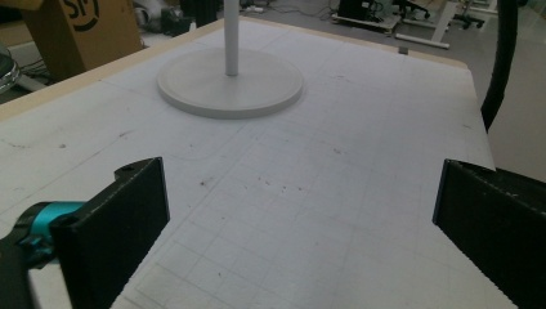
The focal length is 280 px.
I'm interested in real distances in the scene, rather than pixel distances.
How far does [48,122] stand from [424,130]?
1.458ft

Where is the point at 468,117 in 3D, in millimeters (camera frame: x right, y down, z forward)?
(281, -52, 396)

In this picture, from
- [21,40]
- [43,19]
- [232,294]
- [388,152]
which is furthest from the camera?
[21,40]

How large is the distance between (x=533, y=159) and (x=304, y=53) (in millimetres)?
1369

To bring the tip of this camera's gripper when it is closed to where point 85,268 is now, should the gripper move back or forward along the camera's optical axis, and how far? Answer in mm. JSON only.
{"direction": "back", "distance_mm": 54}

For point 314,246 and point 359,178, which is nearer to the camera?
point 314,246

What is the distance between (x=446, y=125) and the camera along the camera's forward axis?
373 mm

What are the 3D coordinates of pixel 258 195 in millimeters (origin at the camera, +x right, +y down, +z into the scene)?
(-12, 36, 248)

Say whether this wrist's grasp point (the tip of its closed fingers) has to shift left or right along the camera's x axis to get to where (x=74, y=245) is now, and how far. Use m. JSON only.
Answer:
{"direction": "left", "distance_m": 0.051}

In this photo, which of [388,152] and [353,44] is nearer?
[388,152]

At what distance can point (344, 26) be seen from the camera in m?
2.739

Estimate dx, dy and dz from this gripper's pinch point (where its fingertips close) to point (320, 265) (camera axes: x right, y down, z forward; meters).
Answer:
(0.024, 0.073, 0.085)

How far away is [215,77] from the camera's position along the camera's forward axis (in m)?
0.395

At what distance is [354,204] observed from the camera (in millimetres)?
248

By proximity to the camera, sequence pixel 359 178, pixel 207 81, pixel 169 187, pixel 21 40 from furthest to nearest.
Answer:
1. pixel 21 40
2. pixel 207 81
3. pixel 359 178
4. pixel 169 187

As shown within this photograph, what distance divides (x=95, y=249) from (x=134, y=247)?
16 millimetres

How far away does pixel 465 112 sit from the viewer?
16.03 inches

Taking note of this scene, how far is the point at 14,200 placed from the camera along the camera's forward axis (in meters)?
0.216

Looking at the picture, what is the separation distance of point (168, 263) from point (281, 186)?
0.116 meters

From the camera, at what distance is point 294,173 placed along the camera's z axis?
0.275 metres

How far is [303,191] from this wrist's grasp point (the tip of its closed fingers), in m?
0.148

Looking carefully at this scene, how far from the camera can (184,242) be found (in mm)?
202

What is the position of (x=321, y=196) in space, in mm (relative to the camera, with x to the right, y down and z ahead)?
(45, 38, 253)

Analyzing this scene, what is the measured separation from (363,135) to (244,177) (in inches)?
6.38

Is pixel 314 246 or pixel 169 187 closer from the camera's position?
pixel 314 246

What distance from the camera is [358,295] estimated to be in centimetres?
18.3

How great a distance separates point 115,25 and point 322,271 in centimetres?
152.7
